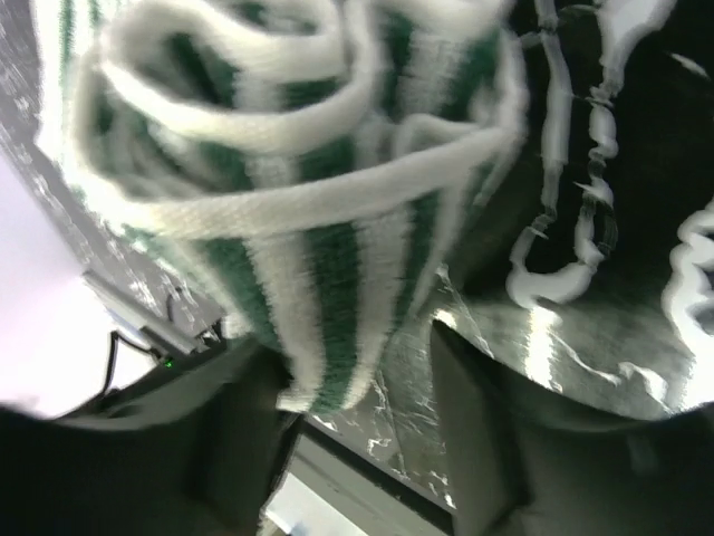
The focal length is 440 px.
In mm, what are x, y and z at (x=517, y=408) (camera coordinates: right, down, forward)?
(27, 23, 75)

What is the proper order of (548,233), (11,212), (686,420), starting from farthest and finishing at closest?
(11,212), (548,233), (686,420)

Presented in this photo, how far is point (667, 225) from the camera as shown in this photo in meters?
0.09

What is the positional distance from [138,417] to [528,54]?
0.332ft

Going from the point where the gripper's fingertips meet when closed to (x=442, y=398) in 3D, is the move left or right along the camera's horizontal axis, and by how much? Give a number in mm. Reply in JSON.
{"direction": "right", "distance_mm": 25}

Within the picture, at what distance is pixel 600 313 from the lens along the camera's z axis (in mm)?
116

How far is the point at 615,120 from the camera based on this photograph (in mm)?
88

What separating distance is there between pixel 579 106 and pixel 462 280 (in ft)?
0.21

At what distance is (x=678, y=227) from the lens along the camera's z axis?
9.1cm

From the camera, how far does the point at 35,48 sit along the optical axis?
271mm

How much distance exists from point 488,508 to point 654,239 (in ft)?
0.22

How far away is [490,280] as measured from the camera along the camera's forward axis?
0.14 meters

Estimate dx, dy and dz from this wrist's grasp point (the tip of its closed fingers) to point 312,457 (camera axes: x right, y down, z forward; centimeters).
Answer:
(-4.1, 14.3, 23.4)

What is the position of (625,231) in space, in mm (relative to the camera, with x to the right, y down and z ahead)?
(60, -9, 99)

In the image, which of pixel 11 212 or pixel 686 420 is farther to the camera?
pixel 11 212

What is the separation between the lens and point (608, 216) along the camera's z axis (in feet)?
0.33

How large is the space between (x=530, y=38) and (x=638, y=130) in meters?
0.03

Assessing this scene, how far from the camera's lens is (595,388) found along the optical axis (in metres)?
0.13

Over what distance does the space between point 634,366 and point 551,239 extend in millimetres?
43

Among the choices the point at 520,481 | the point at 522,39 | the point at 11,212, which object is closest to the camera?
the point at 520,481

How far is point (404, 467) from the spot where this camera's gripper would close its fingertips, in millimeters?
155

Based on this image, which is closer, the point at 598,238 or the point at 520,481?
the point at 520,481

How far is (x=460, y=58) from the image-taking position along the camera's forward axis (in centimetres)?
7.4

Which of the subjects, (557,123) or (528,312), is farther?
(528,312)

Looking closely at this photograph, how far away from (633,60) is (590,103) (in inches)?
0.40

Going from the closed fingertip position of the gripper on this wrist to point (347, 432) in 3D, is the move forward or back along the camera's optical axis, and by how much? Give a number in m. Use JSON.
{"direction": "forward", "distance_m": 0.147}

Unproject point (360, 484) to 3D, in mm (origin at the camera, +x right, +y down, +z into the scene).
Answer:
(0, 164, 337)
